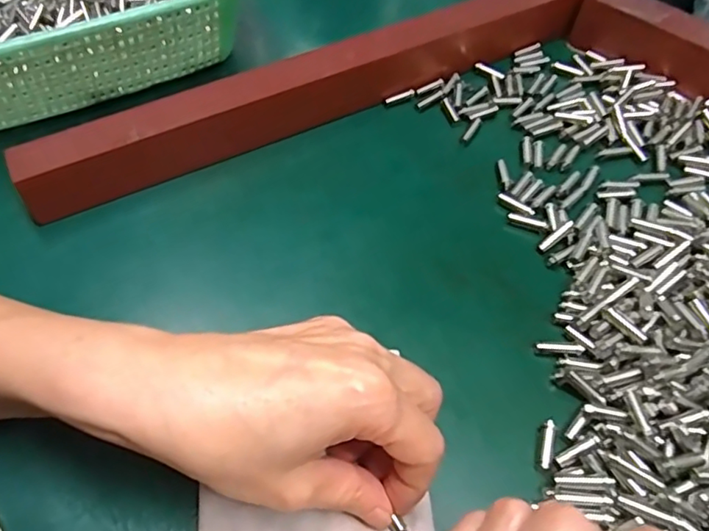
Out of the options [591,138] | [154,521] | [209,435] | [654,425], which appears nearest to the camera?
[209,435]

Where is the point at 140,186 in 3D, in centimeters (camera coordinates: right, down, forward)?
(-12.6, -4.6, 31.5)

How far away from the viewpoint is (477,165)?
13.51 inches

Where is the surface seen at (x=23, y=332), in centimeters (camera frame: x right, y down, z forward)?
(-11.9, 2.4, 18.8)

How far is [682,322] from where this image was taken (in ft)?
0.890

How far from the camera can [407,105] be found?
0.370 meters

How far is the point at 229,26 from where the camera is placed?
1.177 feet

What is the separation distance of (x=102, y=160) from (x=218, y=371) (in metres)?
0.164

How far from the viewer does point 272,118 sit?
328mm

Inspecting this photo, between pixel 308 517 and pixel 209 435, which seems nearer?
pixel 209 435

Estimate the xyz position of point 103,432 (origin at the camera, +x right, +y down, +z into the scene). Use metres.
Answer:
(-0.082, 0.055, 0.176)

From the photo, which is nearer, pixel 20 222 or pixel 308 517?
pixel 308 517

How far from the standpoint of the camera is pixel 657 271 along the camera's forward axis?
0.994 ft

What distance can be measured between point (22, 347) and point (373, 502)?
140 mm

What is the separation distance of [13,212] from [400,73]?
252 mm

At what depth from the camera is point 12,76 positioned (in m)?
0.290

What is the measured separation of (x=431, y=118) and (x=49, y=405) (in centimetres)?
27.9

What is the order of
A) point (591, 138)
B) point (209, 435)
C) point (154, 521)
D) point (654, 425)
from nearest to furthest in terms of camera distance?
1. point (209, 435)
2. point (154, 521)
3. point (654, 425)
4. point (591, 138)

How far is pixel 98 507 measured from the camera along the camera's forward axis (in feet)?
0.733

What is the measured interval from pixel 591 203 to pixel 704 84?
0.124 meters

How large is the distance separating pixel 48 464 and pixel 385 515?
0.142 m

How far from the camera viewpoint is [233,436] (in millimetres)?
176
